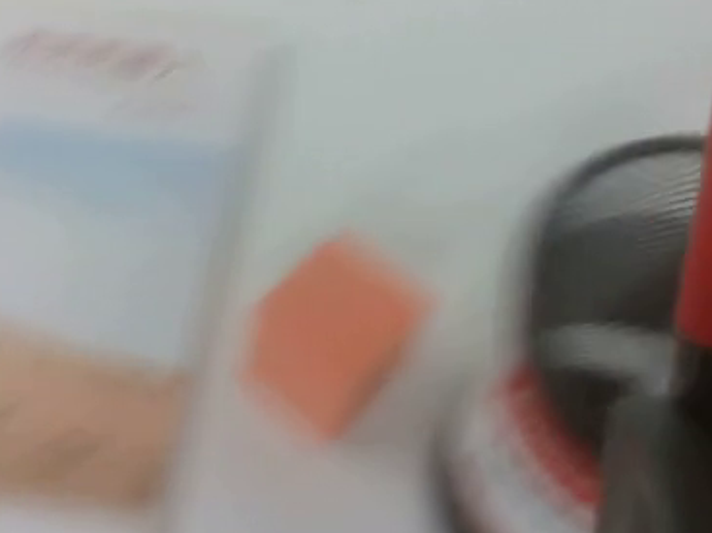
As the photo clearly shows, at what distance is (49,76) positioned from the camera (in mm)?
418

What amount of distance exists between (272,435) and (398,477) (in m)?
0.039

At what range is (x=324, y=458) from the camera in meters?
0.345

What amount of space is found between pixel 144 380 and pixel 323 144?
11.7cm

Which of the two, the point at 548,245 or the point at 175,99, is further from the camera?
the point at 175,99

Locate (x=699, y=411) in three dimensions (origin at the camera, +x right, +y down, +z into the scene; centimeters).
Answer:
(3.1, 1.3, 11.1)

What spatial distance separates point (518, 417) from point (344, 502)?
76 millimetres

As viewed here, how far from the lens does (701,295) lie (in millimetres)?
110

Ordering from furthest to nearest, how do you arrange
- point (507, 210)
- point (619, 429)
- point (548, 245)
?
point (507, 210), point (548, 245), point (619, 429)

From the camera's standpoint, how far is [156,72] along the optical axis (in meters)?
0.429

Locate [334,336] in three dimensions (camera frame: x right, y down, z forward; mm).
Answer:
(-6, 20, 331)

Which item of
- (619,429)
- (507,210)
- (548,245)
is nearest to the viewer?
(619,429)

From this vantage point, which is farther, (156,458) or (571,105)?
(571,105)

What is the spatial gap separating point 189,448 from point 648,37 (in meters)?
0.259

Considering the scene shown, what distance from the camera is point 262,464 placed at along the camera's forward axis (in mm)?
341

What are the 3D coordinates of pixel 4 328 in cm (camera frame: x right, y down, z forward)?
(-10.8, 1.9, 35.5)

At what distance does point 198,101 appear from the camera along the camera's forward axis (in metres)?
0.424

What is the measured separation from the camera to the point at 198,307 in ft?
1.217

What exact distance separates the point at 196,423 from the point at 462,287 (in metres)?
0.102

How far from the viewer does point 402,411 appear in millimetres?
358

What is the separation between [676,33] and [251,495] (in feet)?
0.881

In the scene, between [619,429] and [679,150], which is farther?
[679,150]

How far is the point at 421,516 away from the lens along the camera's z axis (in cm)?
33.8
